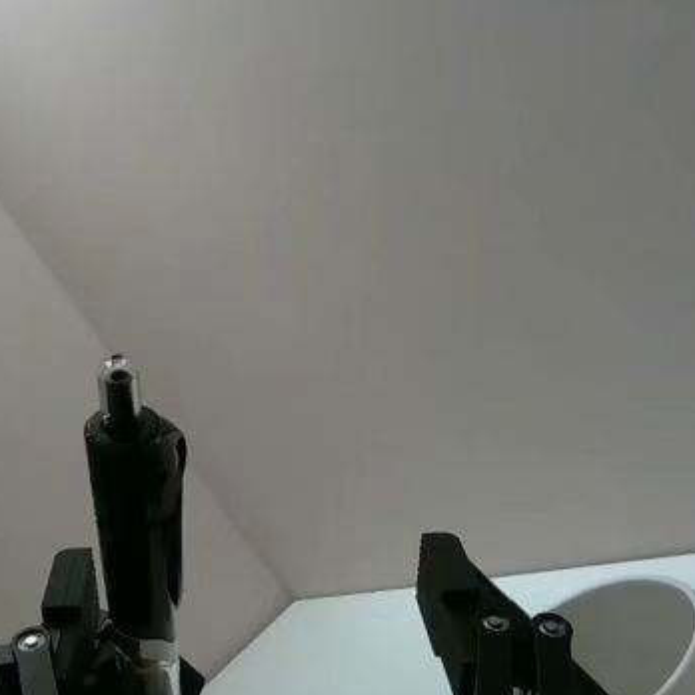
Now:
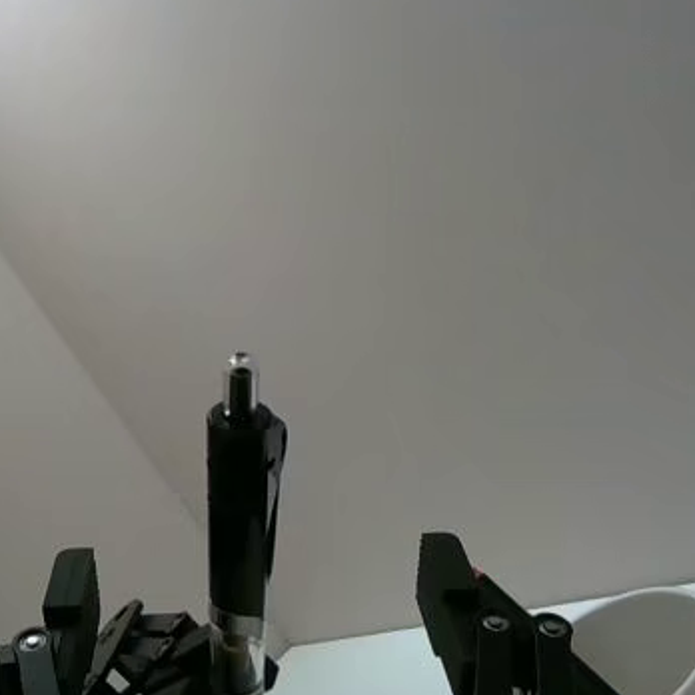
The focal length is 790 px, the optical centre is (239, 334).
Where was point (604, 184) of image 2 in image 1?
[607, 141]
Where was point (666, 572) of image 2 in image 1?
[660, 542]
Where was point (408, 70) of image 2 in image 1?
[402, 17]
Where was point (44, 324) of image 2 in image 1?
[38, 281]
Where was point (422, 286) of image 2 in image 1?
[416, 247]
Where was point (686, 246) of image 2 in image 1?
[692, 208]
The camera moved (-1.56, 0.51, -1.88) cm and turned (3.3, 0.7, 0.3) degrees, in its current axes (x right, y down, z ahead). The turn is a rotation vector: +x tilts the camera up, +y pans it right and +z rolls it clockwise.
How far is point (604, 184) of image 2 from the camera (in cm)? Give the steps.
Same point in image 1: (607, 141)
Lens distortion: small
With the camera's turn undone = (607, 141) rotated by (-3.3, -0.7, -0.3) degrees = (590, 188)
Shift in x = 590 − 604 = -14 px
Pixels from centre = 590 − 239 = 351 px
Depth = (focal length × move right − pixels from centre × move ahead) ÷ shift = (790 × (-1.56) − 351 × (-1.88)) ÷ (-14) = (-1232.4 − (-659.88)) ÷ (-14) = -572.52 ÷ (-14) = 40.9 cm
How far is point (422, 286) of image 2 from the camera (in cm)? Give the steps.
Same point in image 1: (416, 247)
Lens distortion: small
With the camera's turn undone = (416, 247) rotated by (-3.3, -0.7, -0.3) degrees = (405, 292)
Shift in x = 405 − 422 = -17 px
Pixels from centre = 405 − 239 = 166 px
Depth = (focal length × move right − pixels from centre × move ahead) ÷ shift = (790 × (-1.56) − 166 × (-1.88)) ÷ (-17) = (-1232.4 − (-312.08)) ÷ (-17) = -920.32 ÷ (-17) = 54.1 cm
